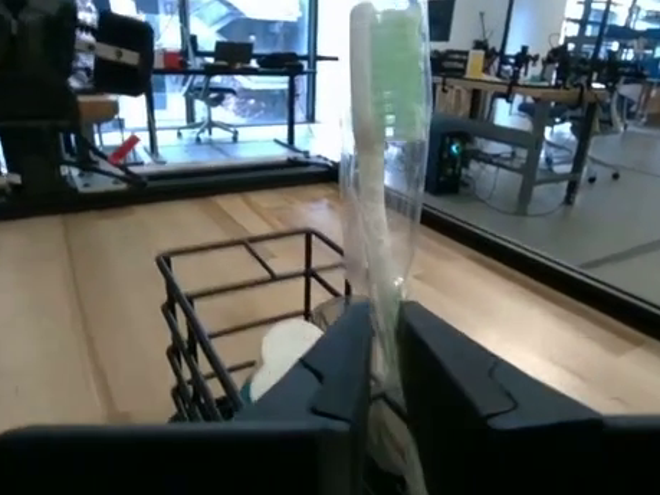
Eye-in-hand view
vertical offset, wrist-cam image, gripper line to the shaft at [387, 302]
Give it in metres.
0.01 m up.
